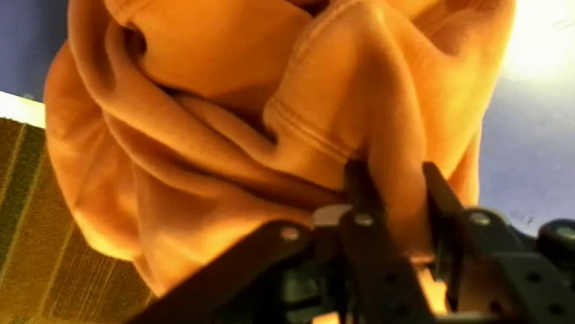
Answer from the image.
- Roughly how far is the point at (20, 303) from the point at (18, 57) in the actual scene in inches?
- 51.3 inches
- Can you tell how far the sweater at (220, 38) is from the camera in inches?
- 7.5 inches
- The point at (18, 57) is how far from the camera in inches?
- 13.6 inches
- Give the 3D distance separating the point at (4, 309) and the sweater at (220, 38). Measure in inches.
- 59.6 inches
- Need depth of the point at (433, 175) from the camera. Measure in inches.
- 6.1 inches
